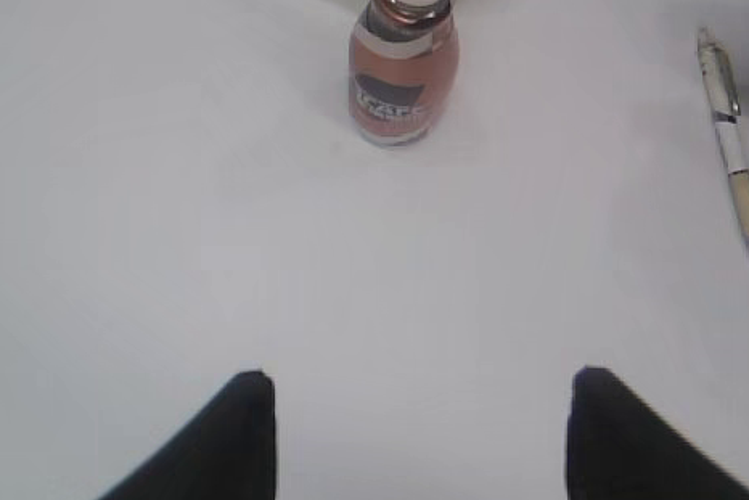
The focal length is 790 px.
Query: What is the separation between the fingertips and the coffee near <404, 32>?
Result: 25.8 centimetres
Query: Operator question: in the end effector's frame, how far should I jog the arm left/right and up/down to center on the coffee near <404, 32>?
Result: 0.5 centimetres to the left and 2.4 centimetres up
